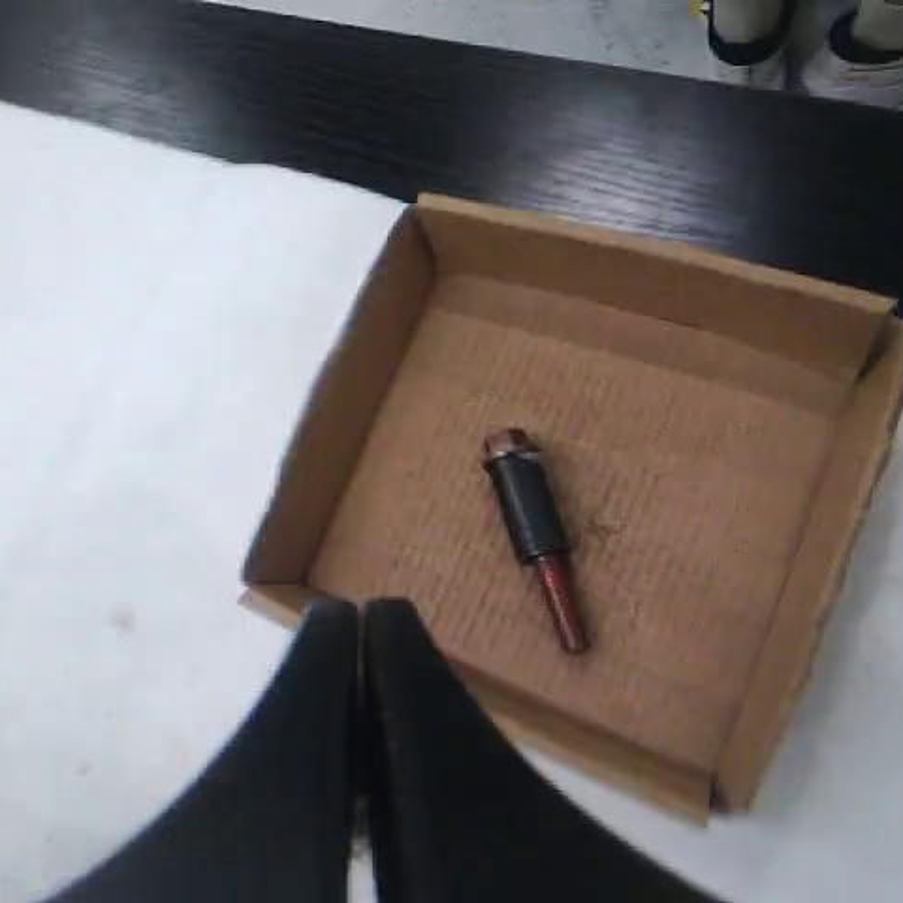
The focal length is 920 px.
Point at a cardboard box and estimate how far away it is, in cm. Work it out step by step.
Pixel: (706, 399)
Opposite edges: (318, 381), (839, 576)
Size in pixels = √((839 - 318)² + (576 - 381)²) = 556 px
Real size ≈ 16.5 cm
Distance = focal length · real size / size in pixels = 920 · 16.5 / 556 = 27.3 cm
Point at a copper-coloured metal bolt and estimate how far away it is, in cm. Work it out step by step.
Pixel: (514, 469)
Opposite edges: (502, 432), (575, 653)
Size in pixels = √((575 - 502)² + (653 - 432)²) = 233 px
Real size ≈ 7.4 cm
Distance = focal length · real size / size in pixels = 920 · 7.4 / 233 = 29.2 cm
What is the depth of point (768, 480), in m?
0.290
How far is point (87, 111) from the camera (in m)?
0.432
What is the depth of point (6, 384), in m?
0.398
